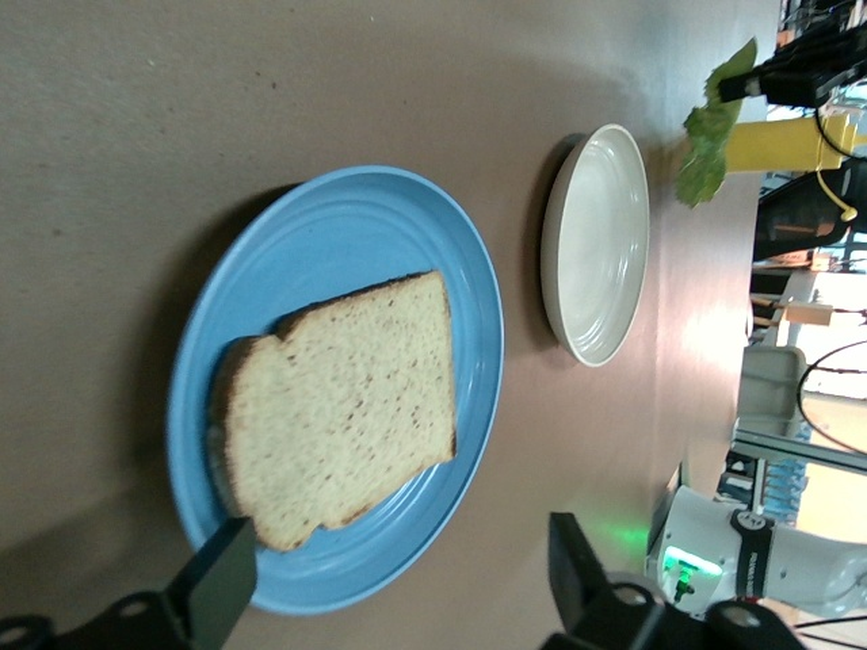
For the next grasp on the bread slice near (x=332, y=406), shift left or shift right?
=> It's left for the bread slice near (x=332, y=406).
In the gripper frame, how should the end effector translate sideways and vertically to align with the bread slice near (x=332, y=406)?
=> It's 3.6 cm left and 2.3 cm up.
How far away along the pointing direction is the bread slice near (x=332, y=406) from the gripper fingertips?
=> I'd say 6.9 cm.
